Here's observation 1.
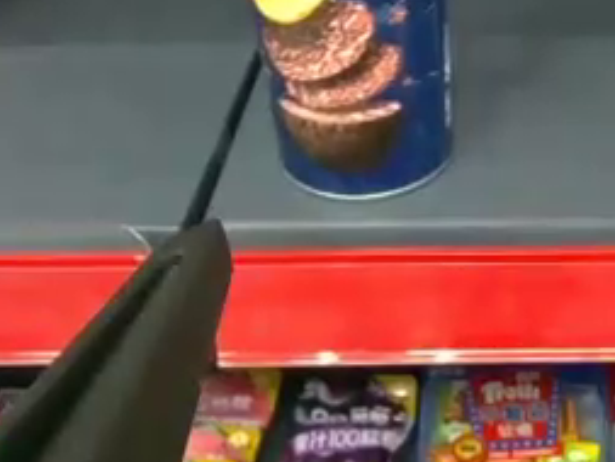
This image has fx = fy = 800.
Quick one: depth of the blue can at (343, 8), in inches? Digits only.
9
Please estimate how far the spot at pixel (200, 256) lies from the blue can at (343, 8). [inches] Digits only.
5
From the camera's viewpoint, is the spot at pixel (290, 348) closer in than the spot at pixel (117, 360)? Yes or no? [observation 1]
no
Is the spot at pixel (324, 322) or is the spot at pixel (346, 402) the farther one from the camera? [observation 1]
spot at pixel (346, 402)
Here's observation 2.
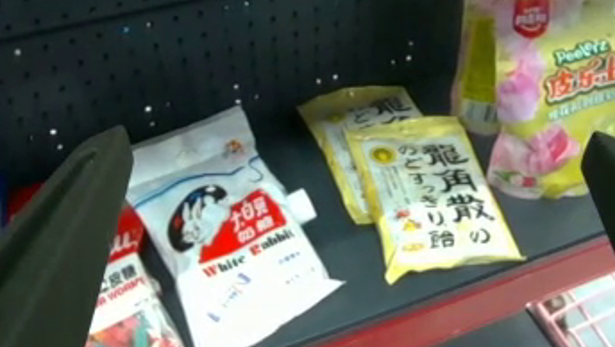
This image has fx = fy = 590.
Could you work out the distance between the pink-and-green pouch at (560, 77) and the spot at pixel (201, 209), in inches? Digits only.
14
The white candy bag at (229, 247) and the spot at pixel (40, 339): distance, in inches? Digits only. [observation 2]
17
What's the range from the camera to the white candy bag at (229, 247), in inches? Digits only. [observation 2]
20
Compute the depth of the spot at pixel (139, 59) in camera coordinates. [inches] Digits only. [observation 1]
15
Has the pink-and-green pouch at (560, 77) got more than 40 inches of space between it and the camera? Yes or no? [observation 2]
no
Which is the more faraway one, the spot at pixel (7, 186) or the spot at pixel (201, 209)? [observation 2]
spot at pixel (7, 186)
